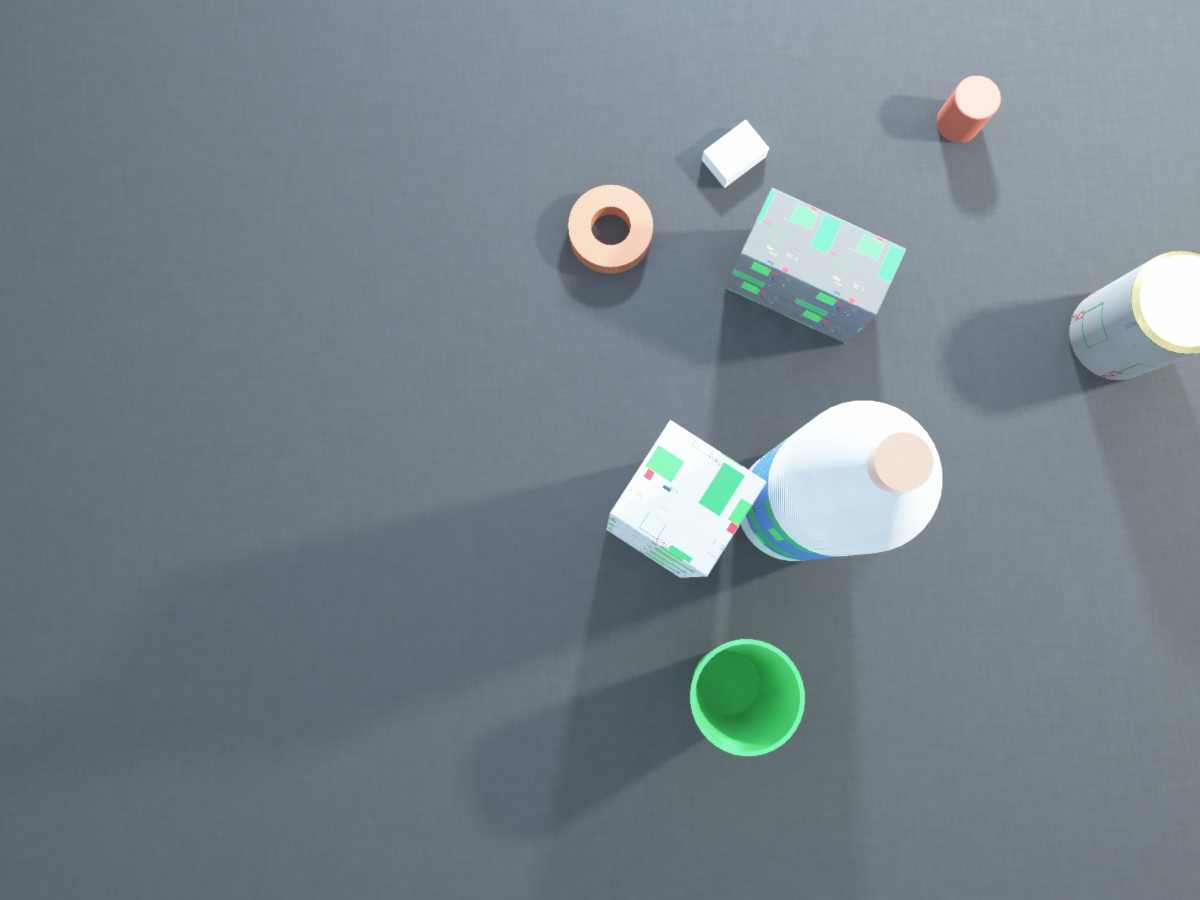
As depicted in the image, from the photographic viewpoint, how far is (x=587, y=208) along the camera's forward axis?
2.839ft

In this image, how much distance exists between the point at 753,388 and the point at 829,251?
13.3 cm

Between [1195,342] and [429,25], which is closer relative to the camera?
[1195,342]

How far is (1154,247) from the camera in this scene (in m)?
0.88

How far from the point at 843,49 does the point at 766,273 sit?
0.24 metres

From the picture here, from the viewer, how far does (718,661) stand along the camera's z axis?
2.750ft

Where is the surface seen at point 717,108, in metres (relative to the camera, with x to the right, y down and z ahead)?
(0.097, -0.281, 0.896)

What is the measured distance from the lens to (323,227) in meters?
0.88

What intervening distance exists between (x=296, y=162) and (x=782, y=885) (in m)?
0.69

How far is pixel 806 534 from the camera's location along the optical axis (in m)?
0.65

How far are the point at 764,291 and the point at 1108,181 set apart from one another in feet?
1.01

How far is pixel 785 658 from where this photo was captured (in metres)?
0.73

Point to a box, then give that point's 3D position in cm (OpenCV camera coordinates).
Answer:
[684, 503], at (5.0, 3.2, 64.9)

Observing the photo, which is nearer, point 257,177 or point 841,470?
point 841,470

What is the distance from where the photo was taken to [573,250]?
34.58 inches

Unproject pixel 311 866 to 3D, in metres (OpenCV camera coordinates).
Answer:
(-0.218, 0.314, 0.822)

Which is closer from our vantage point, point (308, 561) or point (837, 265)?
point (837, 265)

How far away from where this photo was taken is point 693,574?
0.71 m

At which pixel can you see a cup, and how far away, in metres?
[747, 697], 0.835 metres
